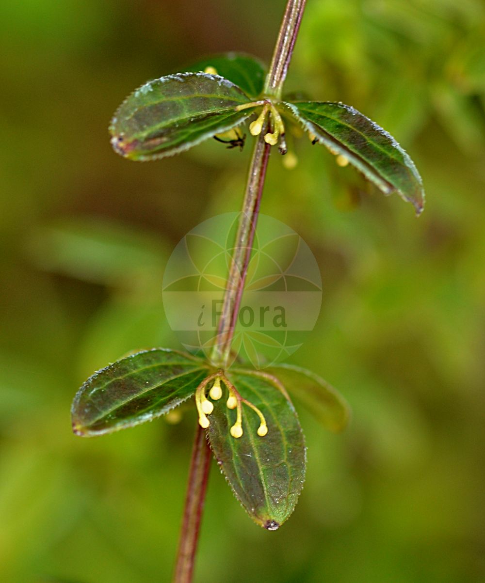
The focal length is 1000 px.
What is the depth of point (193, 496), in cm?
10.6
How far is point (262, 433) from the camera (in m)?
0.100
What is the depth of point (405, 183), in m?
0.095
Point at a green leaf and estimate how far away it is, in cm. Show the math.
Position in the image: (260, 455)
Edge pixels: (245, 371), (275, 528)
Span in the image = √((275 - 245)² + (528 - 371)²) = 160 px
True span ≈ 1.6 cm
Distance from the camera = focal length · true span / span in the image = 1000 · 1.6 / 160 = 10.0 cm
